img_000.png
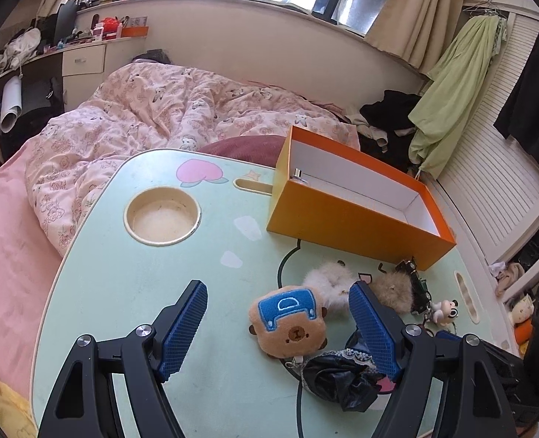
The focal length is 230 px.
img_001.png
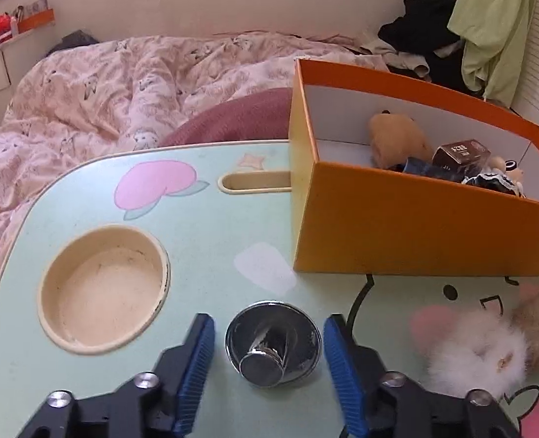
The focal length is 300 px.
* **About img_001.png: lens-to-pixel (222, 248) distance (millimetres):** 158
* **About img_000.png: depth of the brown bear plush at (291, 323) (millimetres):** 139
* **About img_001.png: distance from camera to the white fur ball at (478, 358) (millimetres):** 93
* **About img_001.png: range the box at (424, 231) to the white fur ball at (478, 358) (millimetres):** 61
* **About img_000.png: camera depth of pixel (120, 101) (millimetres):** 678
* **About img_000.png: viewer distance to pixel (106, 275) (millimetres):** 148
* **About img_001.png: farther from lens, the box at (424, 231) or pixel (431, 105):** pixel (431, 105)
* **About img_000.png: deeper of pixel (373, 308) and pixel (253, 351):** pixel (253, 351)
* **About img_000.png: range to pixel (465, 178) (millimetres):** 782
